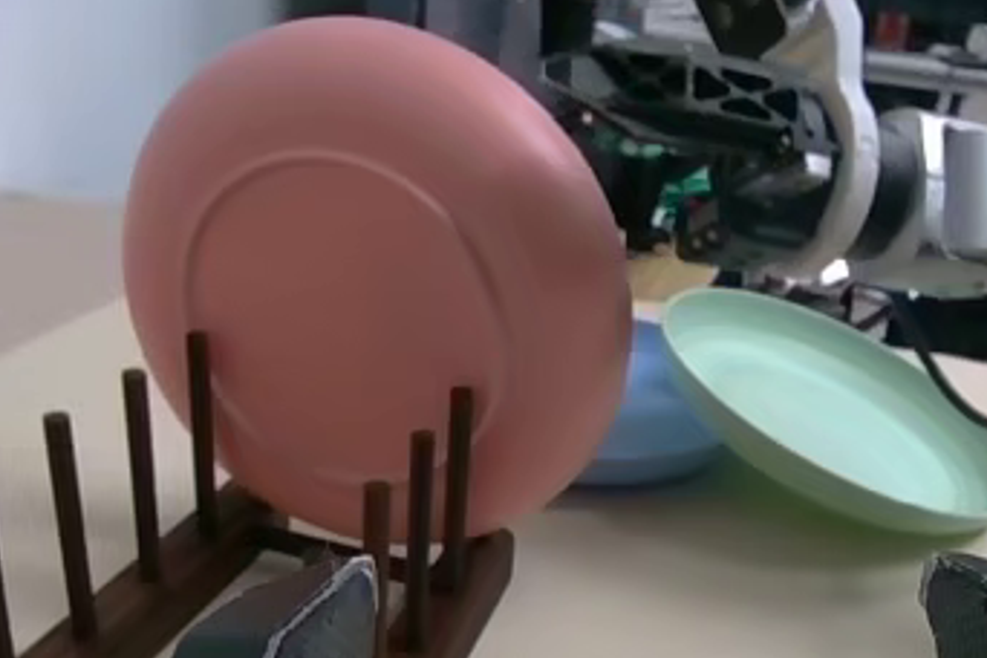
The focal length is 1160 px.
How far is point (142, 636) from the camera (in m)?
0.376
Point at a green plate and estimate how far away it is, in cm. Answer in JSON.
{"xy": [835, 402], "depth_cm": 62.8}
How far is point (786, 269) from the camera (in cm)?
38.8
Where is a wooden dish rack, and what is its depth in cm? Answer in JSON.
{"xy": [142, 639], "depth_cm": 37.6}
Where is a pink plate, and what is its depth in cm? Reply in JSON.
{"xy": [365, 275], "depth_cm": 37.0}
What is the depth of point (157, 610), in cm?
38.3
